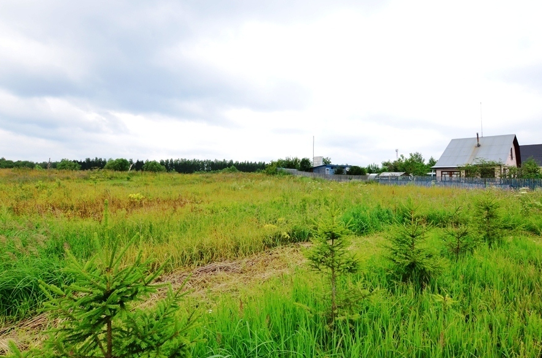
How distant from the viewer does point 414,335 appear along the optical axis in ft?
7.15

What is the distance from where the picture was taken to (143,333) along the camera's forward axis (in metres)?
1.33

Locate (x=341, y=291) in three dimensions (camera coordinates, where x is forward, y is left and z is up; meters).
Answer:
(2.50, -0.63, -1.00)

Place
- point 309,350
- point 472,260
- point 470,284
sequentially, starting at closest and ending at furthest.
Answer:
point 309,350 < point 470,284 < point 472,260

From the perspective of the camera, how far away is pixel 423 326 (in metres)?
2.31

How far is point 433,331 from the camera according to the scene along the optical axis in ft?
7.21

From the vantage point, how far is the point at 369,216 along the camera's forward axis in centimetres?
704

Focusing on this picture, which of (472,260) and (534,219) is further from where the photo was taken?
(534,219)

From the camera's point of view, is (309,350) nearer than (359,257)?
Yes

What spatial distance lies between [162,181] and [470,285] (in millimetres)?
18070

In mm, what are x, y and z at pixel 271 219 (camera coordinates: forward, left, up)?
(6702, -21, -977)

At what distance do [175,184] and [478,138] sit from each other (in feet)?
129

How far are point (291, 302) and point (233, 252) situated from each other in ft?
7.85

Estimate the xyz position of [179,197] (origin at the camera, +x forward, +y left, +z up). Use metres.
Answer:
(10.26, 3.34, -0.66)

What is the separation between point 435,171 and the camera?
3838 centimetres

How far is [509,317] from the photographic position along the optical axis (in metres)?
2.40

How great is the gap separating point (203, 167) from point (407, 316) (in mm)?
71525

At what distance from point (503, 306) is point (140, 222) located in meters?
5.66

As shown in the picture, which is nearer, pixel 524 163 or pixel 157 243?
pixel 157 243

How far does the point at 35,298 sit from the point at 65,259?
0.63 metres

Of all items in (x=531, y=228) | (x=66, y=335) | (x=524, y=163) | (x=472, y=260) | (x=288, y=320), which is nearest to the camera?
(x=66, y=335)

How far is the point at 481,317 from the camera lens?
94.4 inches

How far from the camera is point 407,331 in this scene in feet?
7.25
